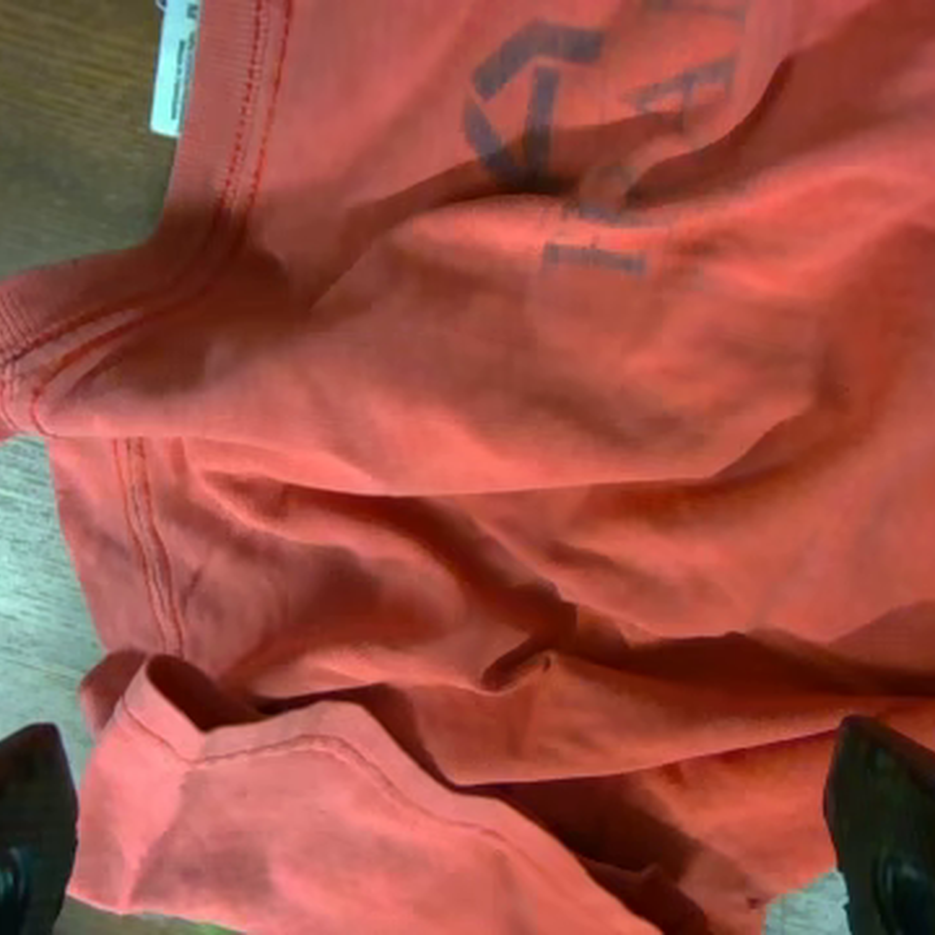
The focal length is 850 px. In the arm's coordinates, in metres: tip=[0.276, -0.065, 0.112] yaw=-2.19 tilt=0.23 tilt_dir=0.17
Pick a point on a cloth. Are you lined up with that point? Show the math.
Cloth: pixel (658, 393)
Where the gripper would land: (529, 482)
Gap right in the image ≈ 0.029 m
Gap up in the image ≈ 0.020 m
Image right, in the arm's axes = (cos(yaw), sin(yaw)) = (cos(-2.19), sin(-2.19)) = (-0.580, -0.814)
Image up, in the arm's axes = (-sin(yaw), cos(yaw)) = (0.814, -0.580)
Move = gap right × image right + gap up × image up = 0.029 × (-0.580, -0.814) + 0.020 × (0.814, -0.580) = (-0.001, -0.035) m
Goal = tip + move = (0.276, -0.065) + (-0.001, -0.035) = (0.275, -0.100) m
Length of the move = √((-0.001)² + (-0.035)²) = 0.035 m
Lined up (within 0.02 m)? 0.035 ≥ 0.02, so no
